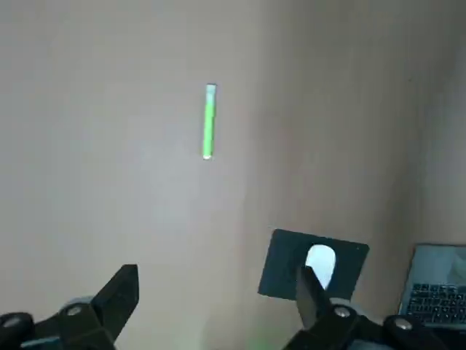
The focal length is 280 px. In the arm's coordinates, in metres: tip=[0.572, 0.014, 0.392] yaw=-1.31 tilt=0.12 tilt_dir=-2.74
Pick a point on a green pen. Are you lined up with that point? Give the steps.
Green pen: pixel (211, 90)
Where the gripper would land: (229, 156)
Offset right in the image ~ -0.030 m
Offset up in the image ~ 0.120 m
Image right, in the arm's axes = (cos(yaw), sin(yaw)) = (cos(-1.31), sin(-1.31)) = (0.258, -0.966)
Image up, in the arm's axes = (-sin(yaw), cos(yaw)) = (0.966, 0.258)
Move = offset right * image right + offset up * image up = -0.030 * (0.258, -0.966) + 0.120 * (0.966, 0.258) = (0.108, 0.060) m
Target = tip + move = (0.572, 0.014) + (0.108, 0.060) = (0.680, 0.074) m
Distance to move = sqrt(0.108**2 + 0.060**2) = 0.124 m
Lined up (within 0.02 m)? 0.124 >= 0.02, so no
